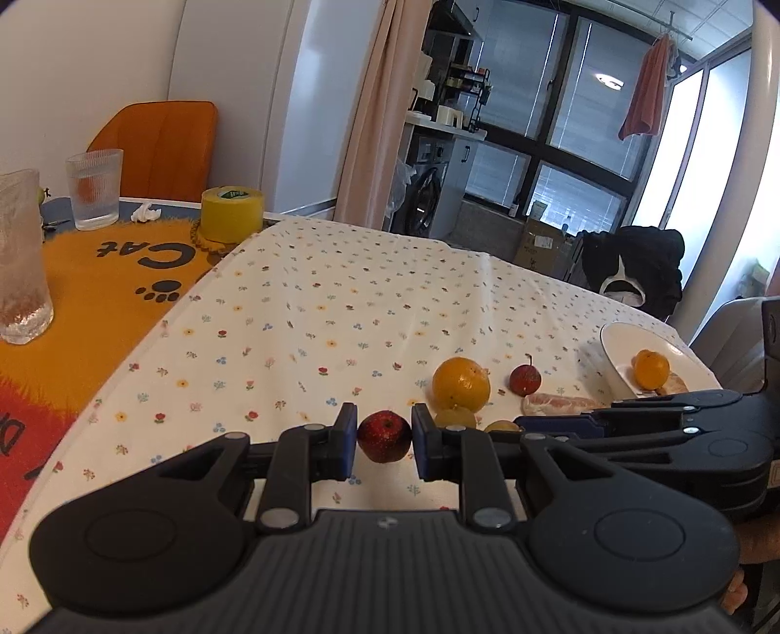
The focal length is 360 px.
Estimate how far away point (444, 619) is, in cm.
3.7
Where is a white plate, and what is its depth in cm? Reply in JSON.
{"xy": [621, 340], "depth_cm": 34.5}
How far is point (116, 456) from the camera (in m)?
0.146
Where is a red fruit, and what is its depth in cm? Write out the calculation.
Pixel: (383, 434)
Edge pixels: (365, 418), (404, 456)
Size in the image = sqrt((404 - 365)^2 + (456 - 418)^2) = 54 px
Physical size ≈ 2.1 cm
Depth = focal length * physical size / size in the image = 360 * 2.1 / 54 = 14.0 cm
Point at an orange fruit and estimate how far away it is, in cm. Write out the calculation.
Pixel: (461, 382)
Edge pixels: (432, 380), (490, 387)
Size in the image = sqrt((490 - 432)^2 + (387 - 380)^2) = 58 px
Physical size ≈ 3.9 cm
Depth = focal length * physical size / size in the image = 360 * 3.9 / 58 = 24.2 cm
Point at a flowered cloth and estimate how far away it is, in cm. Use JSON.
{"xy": [318, 315], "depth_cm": 30.2}
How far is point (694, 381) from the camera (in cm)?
31.7
